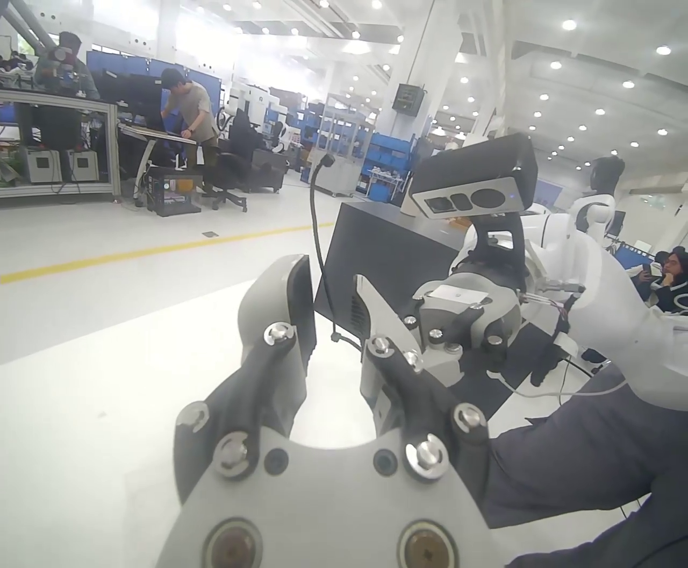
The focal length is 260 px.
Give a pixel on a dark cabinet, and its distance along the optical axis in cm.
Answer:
(387, 242), 82.1 cm

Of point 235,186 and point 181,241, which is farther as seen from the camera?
point 235,186

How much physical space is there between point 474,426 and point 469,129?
7.78 metres

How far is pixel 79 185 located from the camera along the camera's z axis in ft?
7.22

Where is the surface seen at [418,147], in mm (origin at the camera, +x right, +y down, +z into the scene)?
(1880, -3043, 5653)

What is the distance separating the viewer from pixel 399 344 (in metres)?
0.09

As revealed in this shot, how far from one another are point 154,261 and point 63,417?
182.3 centimetres

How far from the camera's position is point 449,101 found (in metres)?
5.87

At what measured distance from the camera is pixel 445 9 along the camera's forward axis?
176.95 inches

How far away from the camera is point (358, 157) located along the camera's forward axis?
18.085 ft

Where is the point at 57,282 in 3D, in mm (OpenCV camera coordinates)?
(-1608, -6, 1389)

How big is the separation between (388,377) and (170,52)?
709.9cm

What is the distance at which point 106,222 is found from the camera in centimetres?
211.5

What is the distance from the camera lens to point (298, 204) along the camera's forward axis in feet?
14.17

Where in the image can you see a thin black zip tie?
[314, 207]

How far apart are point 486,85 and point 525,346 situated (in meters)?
7.39

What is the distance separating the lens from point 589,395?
0.48 m

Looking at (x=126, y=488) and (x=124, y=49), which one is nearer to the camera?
(x=126, y=488)

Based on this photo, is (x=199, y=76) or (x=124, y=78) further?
(x=199, y=76)
